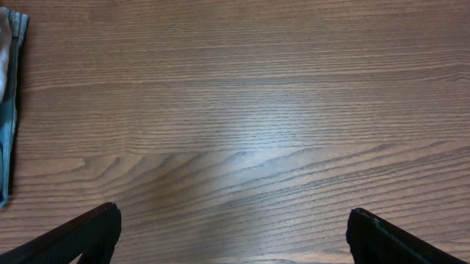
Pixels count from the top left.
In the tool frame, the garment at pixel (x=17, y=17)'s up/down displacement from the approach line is 7 cm up.
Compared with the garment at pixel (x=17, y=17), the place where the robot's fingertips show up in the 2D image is lower.
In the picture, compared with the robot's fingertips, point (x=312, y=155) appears higher.
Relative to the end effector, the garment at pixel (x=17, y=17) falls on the left.
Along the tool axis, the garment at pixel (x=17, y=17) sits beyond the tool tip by 24 cm.
